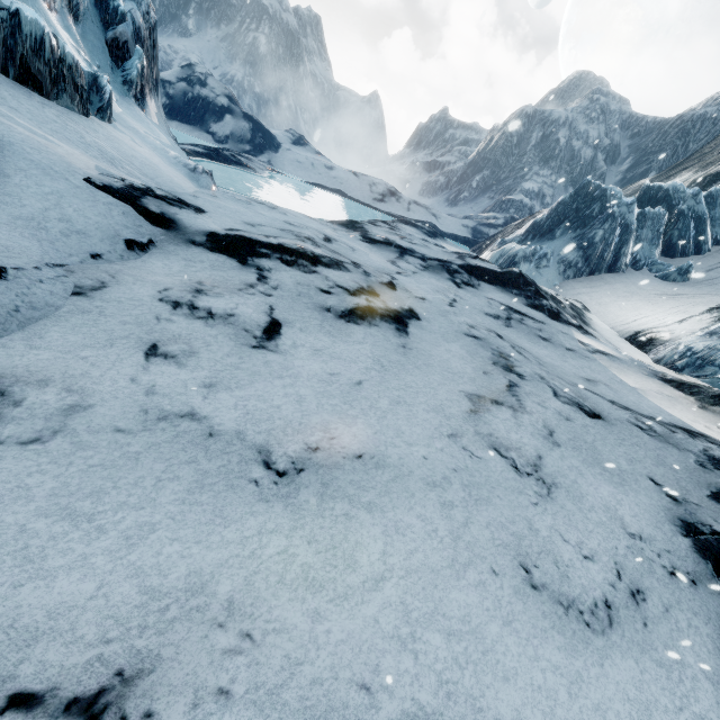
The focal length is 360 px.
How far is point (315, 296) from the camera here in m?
6.65

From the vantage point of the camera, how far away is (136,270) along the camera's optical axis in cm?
531

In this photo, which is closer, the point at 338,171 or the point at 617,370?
the point at 617,370

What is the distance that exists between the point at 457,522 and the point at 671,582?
2.45m

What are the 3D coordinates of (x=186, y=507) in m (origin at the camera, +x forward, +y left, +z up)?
(2.62, 1.27, -1.08)

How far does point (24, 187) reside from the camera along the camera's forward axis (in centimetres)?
524

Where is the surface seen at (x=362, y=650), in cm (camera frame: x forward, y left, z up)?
(222, -2, -180)

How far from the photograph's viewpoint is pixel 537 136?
61.8m

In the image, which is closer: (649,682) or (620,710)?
(620,710)

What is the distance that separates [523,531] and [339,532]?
1.92 m

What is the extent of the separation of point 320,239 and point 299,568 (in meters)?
10.3

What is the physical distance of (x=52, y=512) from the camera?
229 centimetres

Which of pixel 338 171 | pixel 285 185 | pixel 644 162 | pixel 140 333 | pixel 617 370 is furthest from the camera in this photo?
pixel 644 162

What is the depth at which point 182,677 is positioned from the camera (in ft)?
5.97

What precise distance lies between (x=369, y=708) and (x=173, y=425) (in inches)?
96.9

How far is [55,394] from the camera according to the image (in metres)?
3.01

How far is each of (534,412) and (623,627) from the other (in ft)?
10.6

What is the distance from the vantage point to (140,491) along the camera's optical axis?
2609 millimetres

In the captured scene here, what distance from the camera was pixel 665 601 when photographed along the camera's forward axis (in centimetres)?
347

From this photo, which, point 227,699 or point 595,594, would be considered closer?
point 227,699

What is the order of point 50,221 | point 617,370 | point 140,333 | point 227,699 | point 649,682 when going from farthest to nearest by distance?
1. point 617,370
2. point 50,221
3. point 140,333
4. point 649,682
5. point 227,699

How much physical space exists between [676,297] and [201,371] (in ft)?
84.1

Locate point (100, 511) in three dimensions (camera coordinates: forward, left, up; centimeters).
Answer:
(240, 173, -101)
